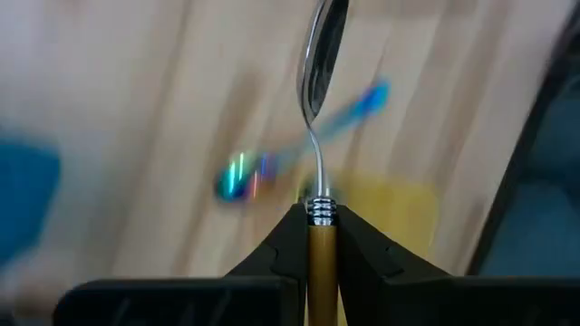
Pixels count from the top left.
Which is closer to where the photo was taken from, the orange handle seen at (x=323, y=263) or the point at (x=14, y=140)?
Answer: The orange handle seen at (x=323, y=263)
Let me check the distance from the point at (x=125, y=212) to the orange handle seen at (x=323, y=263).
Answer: 25.5 centimeters
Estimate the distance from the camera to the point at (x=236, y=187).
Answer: 28.6 centimeters
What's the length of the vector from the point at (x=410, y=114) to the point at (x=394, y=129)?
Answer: 2.4 centimeters
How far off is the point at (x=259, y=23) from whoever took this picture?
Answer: 27.3 centimeters
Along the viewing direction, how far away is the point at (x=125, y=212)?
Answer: 27.7 centimeters
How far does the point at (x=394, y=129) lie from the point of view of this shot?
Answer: 30.7 centimeters
